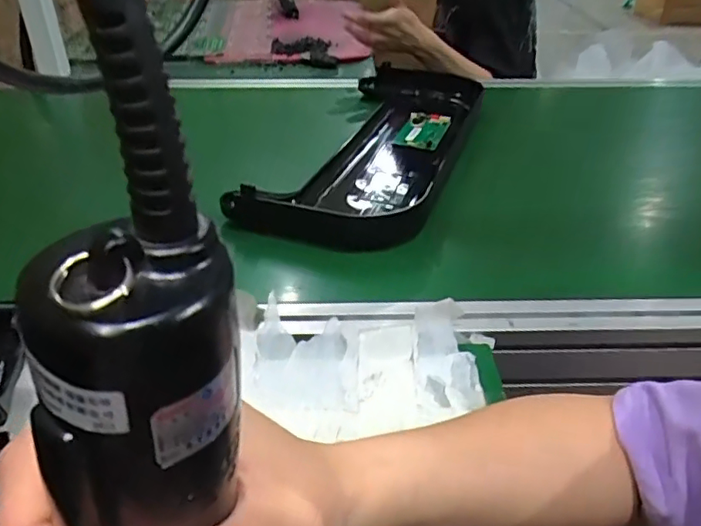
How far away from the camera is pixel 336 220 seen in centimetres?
55.7

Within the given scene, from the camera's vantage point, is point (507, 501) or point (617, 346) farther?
point (617, 346)

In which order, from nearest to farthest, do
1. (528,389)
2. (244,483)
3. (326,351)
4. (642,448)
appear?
(244,483)
(642,448)
(326,351)
(528,389)

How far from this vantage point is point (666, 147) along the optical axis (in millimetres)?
916

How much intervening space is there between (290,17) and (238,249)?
932 millimetres

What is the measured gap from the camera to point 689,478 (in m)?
0.276

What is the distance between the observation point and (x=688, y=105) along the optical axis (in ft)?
2.957

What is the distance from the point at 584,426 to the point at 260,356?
226 mm

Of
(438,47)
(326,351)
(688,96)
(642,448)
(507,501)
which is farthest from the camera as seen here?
(438,47)

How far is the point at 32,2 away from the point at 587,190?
37.75 inches

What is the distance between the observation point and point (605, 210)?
1.019 meters

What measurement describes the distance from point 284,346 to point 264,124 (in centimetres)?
59.4

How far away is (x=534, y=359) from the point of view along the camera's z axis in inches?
19.40

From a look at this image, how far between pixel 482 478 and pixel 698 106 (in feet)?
2.872

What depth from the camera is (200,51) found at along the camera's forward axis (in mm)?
1097

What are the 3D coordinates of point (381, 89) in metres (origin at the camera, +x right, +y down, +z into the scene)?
(0.049, -0.279, 0.930)

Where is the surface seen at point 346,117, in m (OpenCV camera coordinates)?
(-0.006, -0.228, 0.910)

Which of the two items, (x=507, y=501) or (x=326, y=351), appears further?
(x=326, y=351)

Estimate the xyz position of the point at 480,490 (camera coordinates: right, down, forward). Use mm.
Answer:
(56, 98, 251)

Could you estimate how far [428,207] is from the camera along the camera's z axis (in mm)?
639

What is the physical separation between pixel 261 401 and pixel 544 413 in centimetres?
18.2

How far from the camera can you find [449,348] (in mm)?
450

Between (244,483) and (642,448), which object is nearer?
(244,483)
